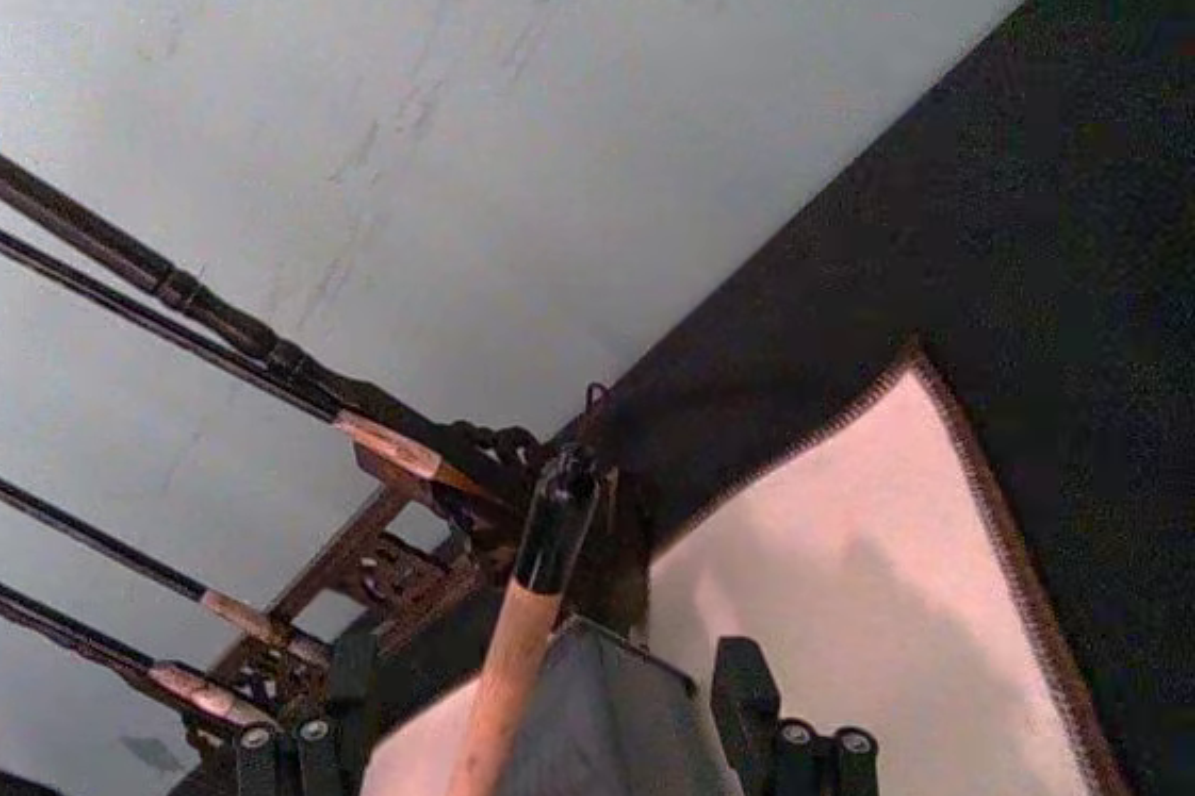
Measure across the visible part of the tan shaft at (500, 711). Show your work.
Physical size ≈ 1.3 cm
Opposite edges: (473, 703), (522, 718)
Apparent size = sqrt((522 - 473)^2 + (718 - 703)^2) = 51 px
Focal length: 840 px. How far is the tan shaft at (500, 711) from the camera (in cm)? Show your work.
Depth = focal length * physical size / apparent size = 840 * 1.3 / 51 = 21.4 cm
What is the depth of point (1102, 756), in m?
0.16
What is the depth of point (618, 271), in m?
0.43
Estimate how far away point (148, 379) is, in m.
0.53
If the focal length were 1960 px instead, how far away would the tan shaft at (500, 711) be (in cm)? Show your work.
Depth = focal length * physical size / apparent size = 1960 * 1.3 / 51 = 50.0 cm
